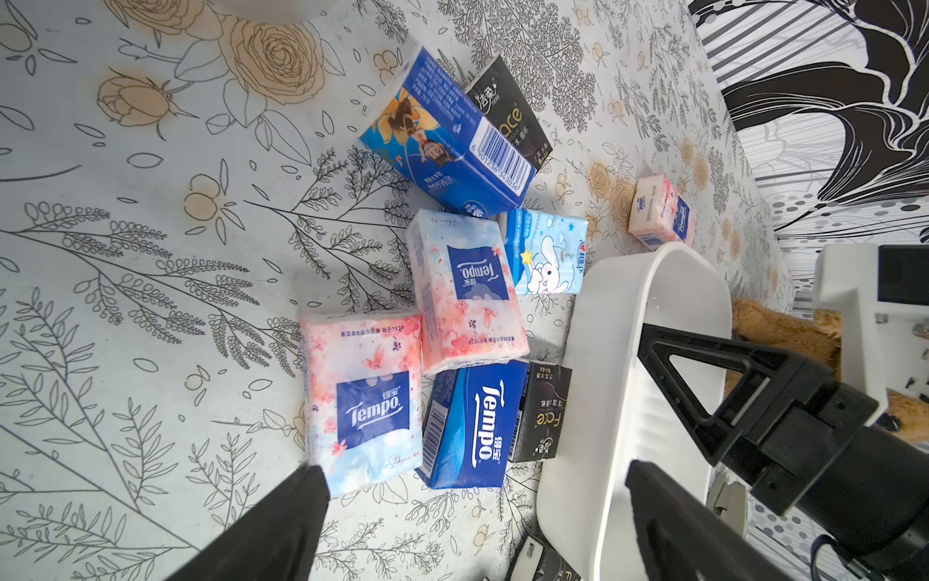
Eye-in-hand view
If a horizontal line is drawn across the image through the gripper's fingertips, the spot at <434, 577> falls below it.
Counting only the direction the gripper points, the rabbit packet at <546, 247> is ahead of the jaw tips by 136 mm.
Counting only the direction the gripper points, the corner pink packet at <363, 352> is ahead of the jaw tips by 56 mm.
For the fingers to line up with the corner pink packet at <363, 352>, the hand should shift 47 mm left.
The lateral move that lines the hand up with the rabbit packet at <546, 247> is 49 mm right.
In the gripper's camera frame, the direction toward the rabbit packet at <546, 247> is up.
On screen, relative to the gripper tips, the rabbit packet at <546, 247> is higher.
